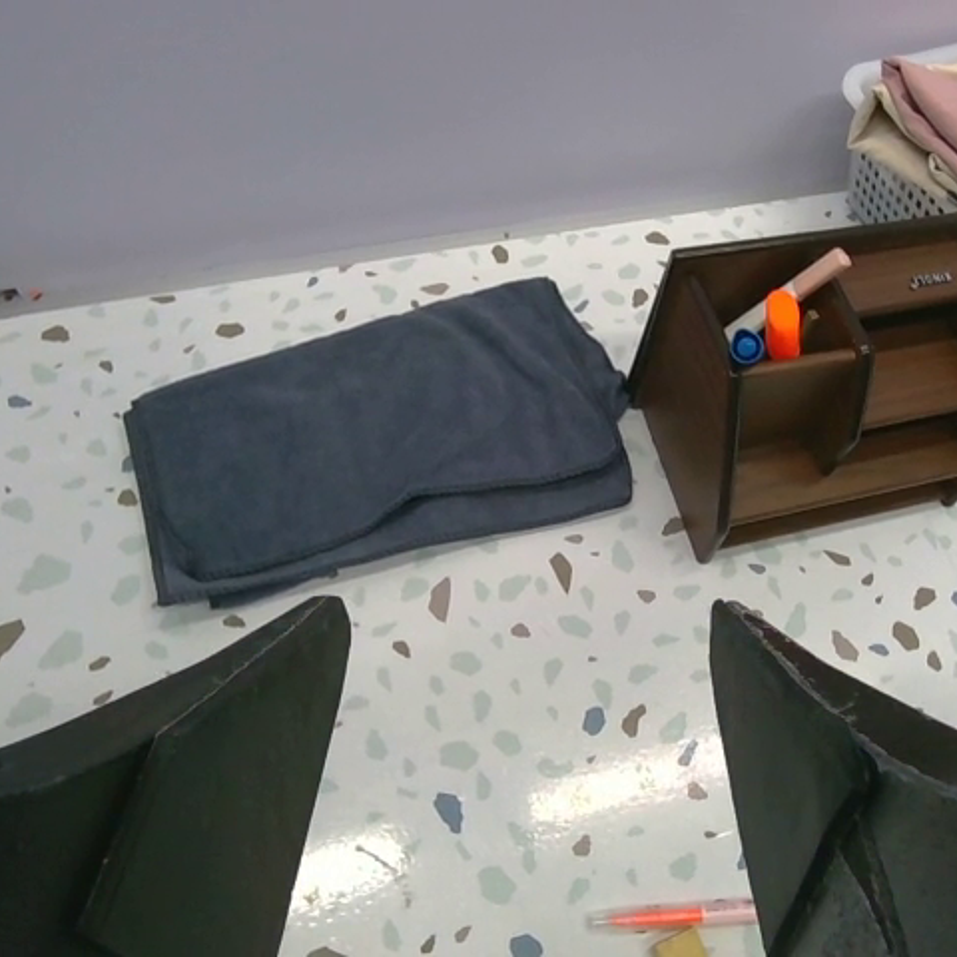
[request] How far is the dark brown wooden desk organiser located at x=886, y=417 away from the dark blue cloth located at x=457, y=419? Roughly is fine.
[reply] 0.26m
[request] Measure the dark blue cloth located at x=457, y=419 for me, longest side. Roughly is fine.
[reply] 0.31m
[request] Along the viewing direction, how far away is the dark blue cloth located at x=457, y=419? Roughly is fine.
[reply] 0.51m
